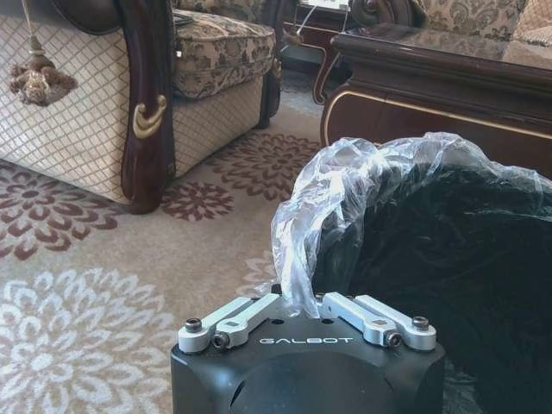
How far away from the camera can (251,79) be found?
119.0 centimetres

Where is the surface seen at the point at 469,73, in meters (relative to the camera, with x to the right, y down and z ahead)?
(0.328, -0.237, 0.576)

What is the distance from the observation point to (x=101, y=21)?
0.625 m

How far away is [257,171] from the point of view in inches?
48.29

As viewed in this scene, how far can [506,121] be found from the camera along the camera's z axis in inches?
24.10

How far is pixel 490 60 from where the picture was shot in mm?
565

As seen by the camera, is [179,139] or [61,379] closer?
[61,379]

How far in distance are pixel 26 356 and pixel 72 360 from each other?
0.243 ft

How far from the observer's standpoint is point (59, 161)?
0.847m

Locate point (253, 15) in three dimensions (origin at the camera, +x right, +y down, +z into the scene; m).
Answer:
(-0.089, -0.714, 1.221)

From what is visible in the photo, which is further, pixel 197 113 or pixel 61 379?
pixel 197 113

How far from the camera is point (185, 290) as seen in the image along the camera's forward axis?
28.73 inches

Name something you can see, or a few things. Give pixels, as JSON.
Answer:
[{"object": "trash bin", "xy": [448, 258]}]

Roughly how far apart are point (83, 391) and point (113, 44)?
2.124 ft

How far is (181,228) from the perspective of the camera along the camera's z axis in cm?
90.5

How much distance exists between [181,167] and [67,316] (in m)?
0.523

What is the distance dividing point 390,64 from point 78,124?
70.3 centimetres

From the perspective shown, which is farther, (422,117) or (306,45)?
(306,45)
